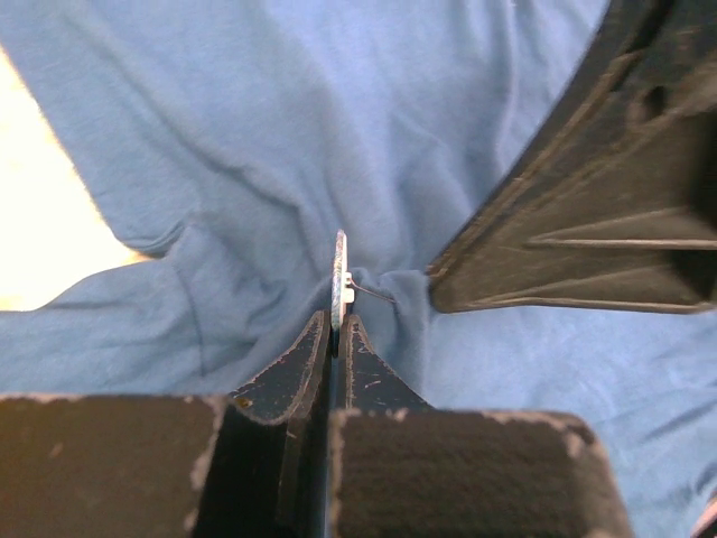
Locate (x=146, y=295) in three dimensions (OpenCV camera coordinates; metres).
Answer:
(-0.081, 0.009, 0.168)

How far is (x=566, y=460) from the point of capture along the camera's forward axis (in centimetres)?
3.1

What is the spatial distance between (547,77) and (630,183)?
22.9cm

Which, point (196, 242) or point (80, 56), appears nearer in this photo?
point (196, 242)

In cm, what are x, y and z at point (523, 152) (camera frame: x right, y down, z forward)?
(4.9, -3.5, 12.7)

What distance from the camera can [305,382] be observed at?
0.088m

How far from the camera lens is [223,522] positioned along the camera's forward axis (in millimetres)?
39

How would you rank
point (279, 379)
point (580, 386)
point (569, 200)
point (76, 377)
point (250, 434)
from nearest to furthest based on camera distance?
1. point (250, 434)
2. point (279, 379)
3. point (569, 200)
4. point (76, 377)
5. point (580, 386)

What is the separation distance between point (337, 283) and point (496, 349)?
0.498 ft

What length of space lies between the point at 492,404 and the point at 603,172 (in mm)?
169

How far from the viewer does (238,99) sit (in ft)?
0.710

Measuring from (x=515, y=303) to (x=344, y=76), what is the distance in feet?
0.551

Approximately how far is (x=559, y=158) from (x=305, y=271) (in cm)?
12.4

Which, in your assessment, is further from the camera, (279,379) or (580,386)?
(580,386)

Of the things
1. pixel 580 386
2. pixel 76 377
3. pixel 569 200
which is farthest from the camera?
pixel 580 386

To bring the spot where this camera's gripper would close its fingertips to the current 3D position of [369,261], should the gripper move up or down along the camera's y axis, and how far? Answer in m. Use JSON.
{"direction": "up", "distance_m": 0.023}

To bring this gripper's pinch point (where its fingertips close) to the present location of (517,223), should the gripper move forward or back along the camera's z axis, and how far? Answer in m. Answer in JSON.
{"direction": "back", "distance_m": 0.029}

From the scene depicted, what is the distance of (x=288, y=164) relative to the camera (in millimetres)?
213

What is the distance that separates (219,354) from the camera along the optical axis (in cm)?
18.9

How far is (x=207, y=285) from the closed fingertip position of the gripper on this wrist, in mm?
59

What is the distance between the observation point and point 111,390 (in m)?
0.174

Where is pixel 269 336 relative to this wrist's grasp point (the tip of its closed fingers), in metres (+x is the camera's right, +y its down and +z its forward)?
(-0.032, 0.010, 0.040)

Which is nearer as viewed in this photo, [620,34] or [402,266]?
[620,34]

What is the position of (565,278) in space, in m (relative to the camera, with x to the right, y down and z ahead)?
(0.064, 0.002, 0.134)

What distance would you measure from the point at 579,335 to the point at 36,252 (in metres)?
0.294

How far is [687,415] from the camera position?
292 millimetres

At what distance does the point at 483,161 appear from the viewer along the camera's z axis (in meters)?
0.269
